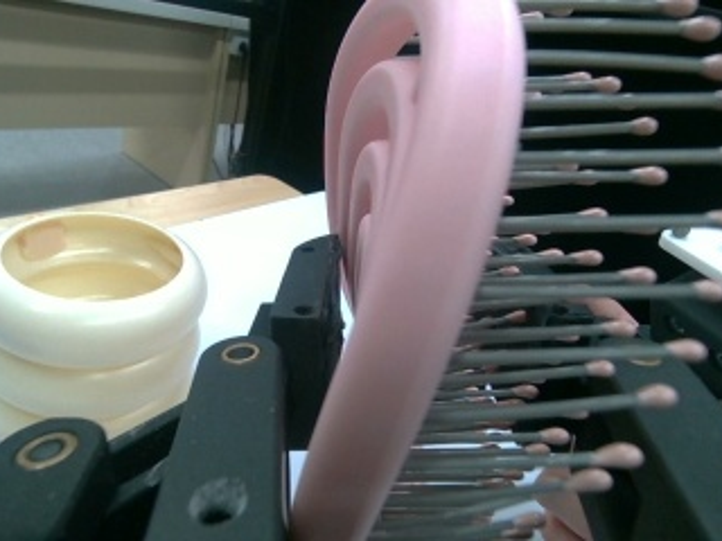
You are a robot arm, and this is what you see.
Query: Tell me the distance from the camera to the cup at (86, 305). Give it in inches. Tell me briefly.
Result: About 8.0 in.
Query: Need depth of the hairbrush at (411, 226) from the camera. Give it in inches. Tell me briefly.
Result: It's 1.8 in away.
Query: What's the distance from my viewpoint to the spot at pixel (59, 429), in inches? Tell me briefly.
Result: Depth: 2.4 in.
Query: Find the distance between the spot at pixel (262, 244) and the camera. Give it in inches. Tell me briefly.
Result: About 18.9 in from the camera.
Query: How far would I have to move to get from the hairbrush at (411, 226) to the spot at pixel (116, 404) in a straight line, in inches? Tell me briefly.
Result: 8.9 in or so.
